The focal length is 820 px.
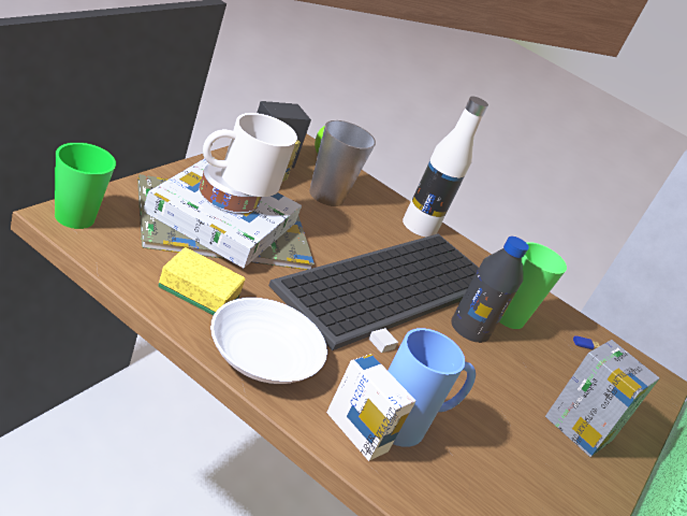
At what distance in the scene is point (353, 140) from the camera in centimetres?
129.3

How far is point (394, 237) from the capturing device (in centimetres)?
128.1

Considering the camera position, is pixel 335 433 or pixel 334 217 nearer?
pixel 335 433

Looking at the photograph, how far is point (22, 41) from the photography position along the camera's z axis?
3.812ft

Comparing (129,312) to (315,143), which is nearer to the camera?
(129,312)

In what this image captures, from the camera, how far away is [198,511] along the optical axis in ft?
5.65

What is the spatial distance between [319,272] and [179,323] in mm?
224

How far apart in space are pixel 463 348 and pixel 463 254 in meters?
0.25

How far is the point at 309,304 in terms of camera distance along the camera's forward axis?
3.402 feet

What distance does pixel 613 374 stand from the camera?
96.7 centimetres

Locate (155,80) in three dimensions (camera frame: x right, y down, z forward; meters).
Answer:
(-0.334, -0.315, 1.449)

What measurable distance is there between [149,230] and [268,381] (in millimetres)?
294

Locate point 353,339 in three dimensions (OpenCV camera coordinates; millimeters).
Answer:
(13, 101, 1024)

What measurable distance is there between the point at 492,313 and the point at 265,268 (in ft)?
1.02

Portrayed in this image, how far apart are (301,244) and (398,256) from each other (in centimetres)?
15.3

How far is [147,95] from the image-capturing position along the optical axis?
1.46m

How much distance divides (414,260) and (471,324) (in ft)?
0.49

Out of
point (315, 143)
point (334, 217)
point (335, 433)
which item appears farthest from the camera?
point (315, 143)

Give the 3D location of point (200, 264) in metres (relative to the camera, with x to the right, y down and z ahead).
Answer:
(-0.175, 0.009, 1.000)

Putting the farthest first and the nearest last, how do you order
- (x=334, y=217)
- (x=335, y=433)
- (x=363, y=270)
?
1. (x=334, y=217)
2. (x=363, y=270)
3. (x=335, y=433)

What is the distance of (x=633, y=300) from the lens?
2428mm

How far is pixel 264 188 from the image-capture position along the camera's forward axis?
1078 millimetres
